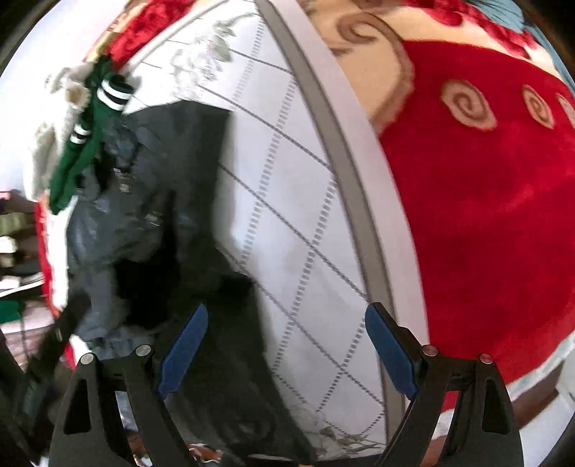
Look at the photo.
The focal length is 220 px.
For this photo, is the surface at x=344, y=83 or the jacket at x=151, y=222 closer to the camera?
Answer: That's the surface at x=344, y=83.
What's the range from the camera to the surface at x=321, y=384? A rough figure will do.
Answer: Depth: 15 centimetres.
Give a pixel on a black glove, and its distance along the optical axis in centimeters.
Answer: I can't tell, because I don't see any black glove.
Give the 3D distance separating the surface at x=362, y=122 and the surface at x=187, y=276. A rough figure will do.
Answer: My estimate is 17 centimetres.
